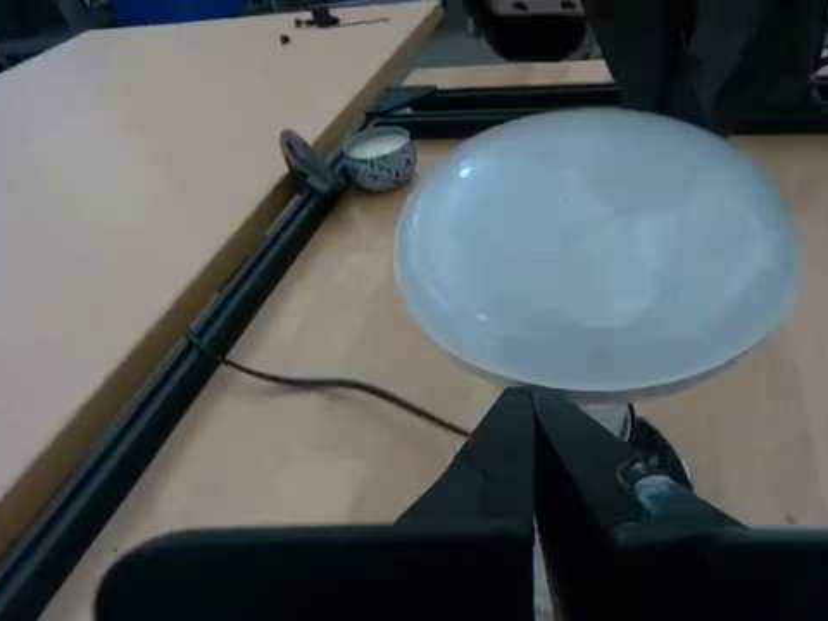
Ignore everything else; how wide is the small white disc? 10 centimeters
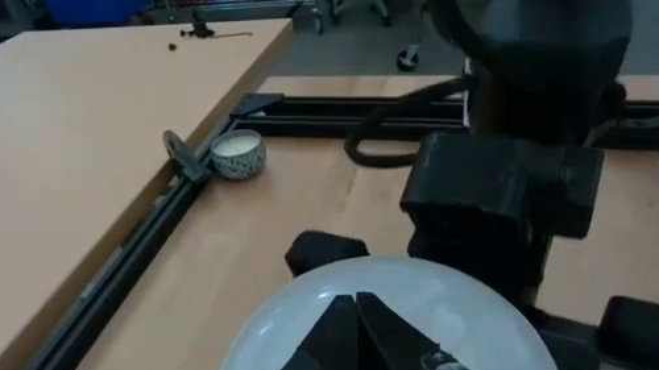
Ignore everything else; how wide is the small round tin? 6 centimeters
